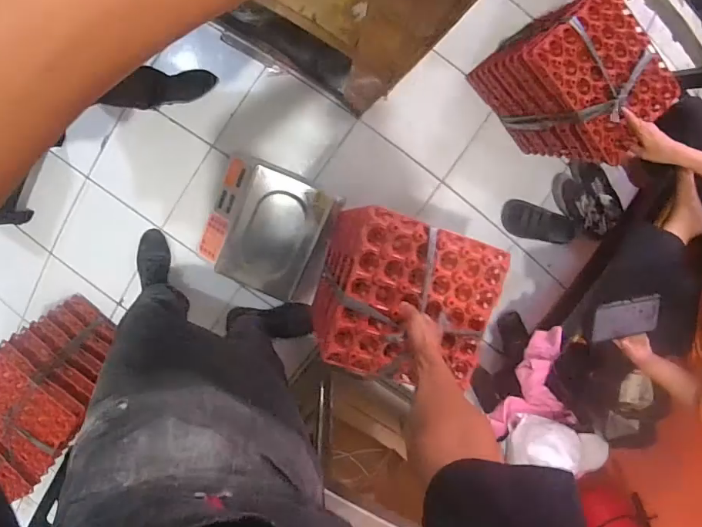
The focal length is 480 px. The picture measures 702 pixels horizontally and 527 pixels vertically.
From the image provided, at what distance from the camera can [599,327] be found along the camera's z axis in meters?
0.811

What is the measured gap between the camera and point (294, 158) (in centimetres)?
131.1

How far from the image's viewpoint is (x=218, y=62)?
1.263 m

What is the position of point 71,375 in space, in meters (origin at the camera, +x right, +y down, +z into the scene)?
(-0.716, 0.292, 1.054)

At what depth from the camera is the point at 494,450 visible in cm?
41.8

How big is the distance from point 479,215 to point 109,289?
1169mm

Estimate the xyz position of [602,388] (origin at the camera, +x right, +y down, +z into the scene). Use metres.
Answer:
(0.556, 0.260, 0.905)

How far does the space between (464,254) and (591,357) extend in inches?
15.68

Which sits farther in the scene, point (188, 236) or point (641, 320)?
point (188, 236)

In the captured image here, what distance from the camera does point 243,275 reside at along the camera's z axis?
1.308 metres

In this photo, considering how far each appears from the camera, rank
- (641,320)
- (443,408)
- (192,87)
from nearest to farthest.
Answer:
(443,408) → (641,320) → (192,87)

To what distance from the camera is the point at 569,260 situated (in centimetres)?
139.3

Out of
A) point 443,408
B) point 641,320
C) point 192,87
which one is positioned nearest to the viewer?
point 443,408

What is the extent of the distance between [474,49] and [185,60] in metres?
0.836

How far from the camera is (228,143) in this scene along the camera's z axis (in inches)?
51.24

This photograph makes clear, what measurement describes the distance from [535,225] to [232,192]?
894mm

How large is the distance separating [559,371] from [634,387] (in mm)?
190

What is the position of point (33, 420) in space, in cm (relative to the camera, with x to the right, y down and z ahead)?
(-78.1, 39.6, 94.4)

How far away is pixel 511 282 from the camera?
1.459m

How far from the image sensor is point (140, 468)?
39.9 centimetres

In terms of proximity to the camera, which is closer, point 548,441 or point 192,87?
point 548,441

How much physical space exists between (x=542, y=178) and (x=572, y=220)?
6.11 inches
